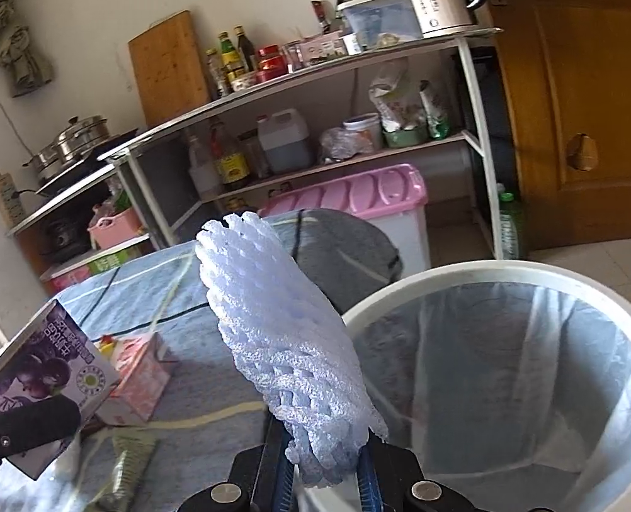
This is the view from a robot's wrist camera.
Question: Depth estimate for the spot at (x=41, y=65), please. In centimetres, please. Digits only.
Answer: 132.5

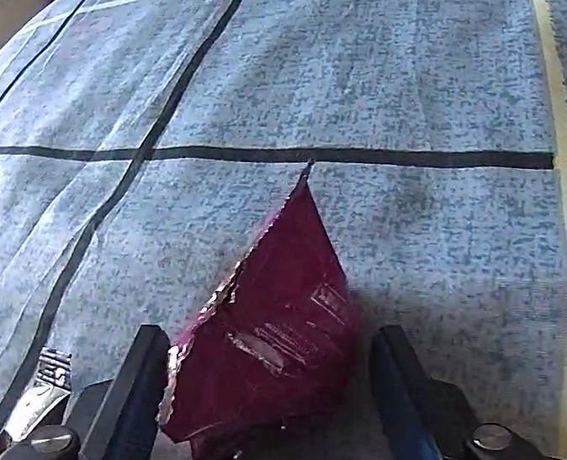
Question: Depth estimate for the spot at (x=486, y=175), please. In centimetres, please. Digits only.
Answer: 15.5

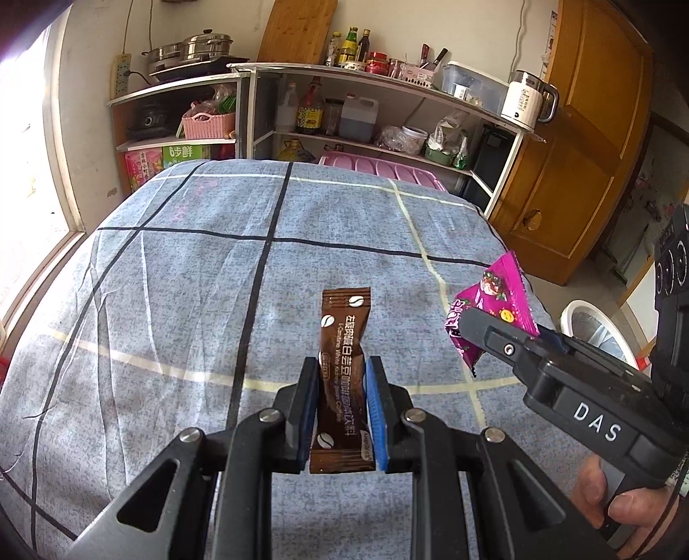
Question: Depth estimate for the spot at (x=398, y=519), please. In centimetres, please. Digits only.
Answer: 10.7

